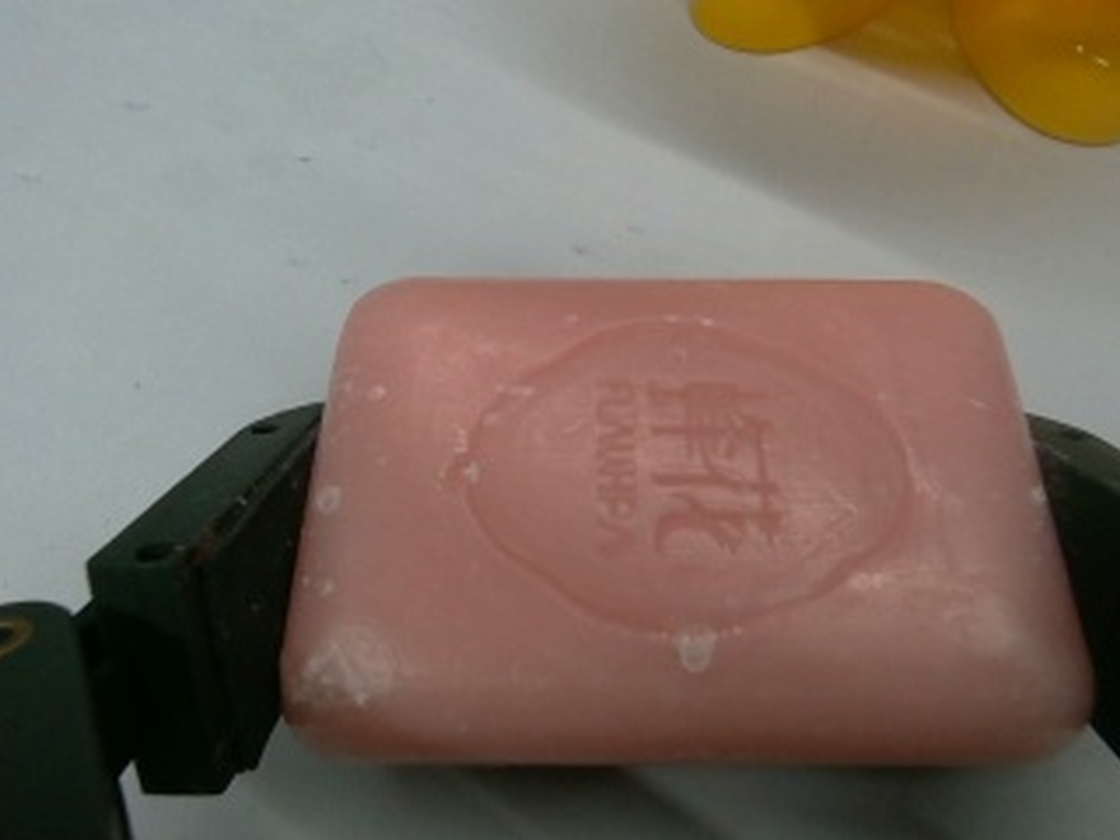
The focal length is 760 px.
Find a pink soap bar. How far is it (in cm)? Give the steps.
Position in the image: (680, 537)
Edges: (309, 521), (1048, 521)
Size in the image = 1048 - 309 = 739 px
Physical size ~ 7.1 cm
Depth = focal length * physical size / size in the image = 760 * 7.1 / 739 = 7.3 cm
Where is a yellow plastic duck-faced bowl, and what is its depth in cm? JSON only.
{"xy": [1072, 61], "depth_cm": 12.9}
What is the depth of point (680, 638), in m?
0.066
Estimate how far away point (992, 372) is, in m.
0.080
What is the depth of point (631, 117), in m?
0.138
